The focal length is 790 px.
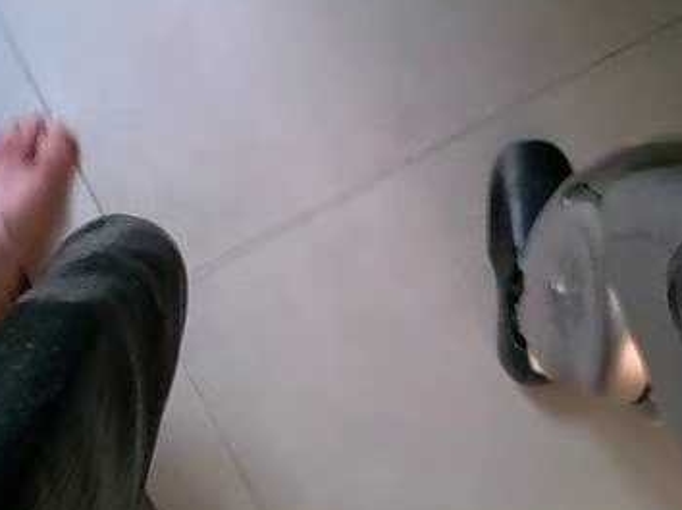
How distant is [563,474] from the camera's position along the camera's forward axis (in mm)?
642

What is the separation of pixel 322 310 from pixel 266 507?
7.06 inches

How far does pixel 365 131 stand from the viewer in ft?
2.085

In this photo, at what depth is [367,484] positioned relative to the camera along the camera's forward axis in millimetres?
665

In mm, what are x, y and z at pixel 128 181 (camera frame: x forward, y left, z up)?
(667, 180, 63)

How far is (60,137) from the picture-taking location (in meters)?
0.626

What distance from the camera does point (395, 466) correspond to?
25.99 inches

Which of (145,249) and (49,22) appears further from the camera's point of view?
(49,22)

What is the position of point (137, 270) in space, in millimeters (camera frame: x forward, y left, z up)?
(89, 23, -2)

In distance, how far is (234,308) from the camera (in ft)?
2.179

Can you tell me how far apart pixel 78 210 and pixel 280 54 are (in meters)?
0.220

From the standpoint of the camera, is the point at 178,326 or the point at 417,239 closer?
the point at 178,326

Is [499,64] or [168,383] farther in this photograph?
[499,64]

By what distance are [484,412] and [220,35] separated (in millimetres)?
380

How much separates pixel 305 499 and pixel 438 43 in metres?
0.399

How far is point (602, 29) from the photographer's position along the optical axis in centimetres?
59.6

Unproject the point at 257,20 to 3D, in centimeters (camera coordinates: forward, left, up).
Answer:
(63.0, 6.8, 19.2)

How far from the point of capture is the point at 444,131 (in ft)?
2.054

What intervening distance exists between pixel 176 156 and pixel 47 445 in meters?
0.615

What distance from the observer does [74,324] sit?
7.1 centimetres

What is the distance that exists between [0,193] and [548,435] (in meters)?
0.473
